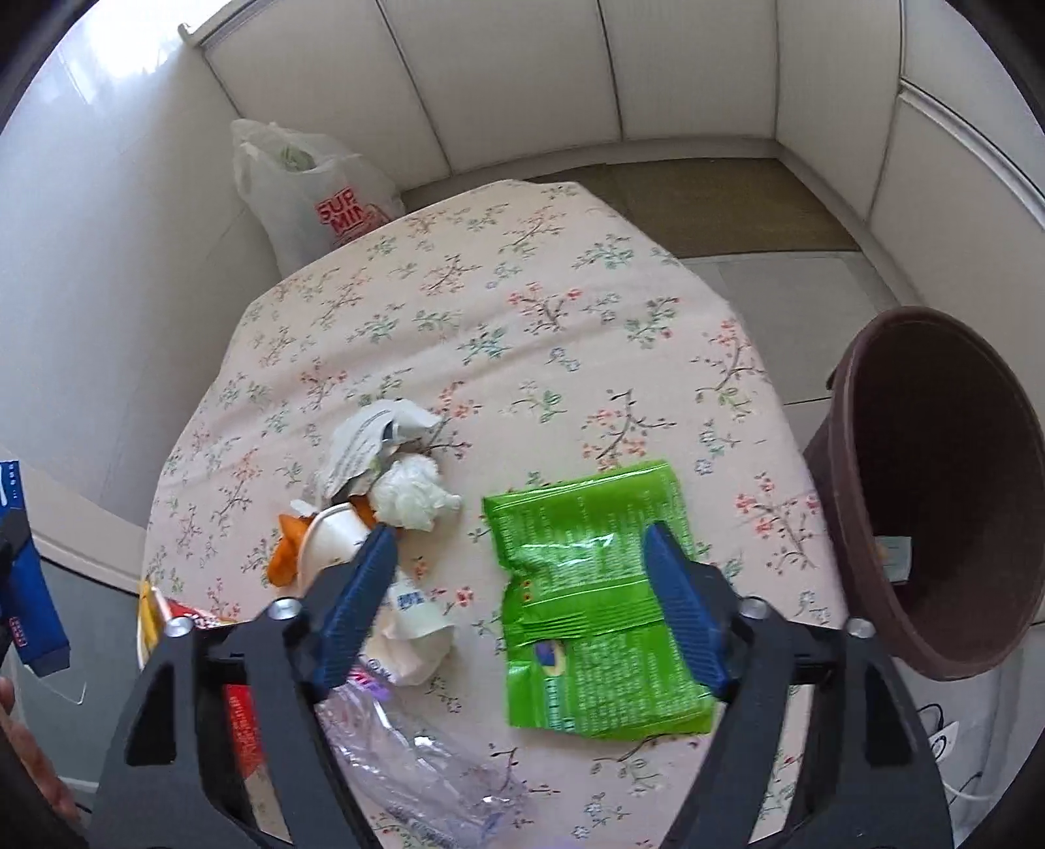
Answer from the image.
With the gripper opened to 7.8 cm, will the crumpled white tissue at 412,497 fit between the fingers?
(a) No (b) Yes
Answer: (b)
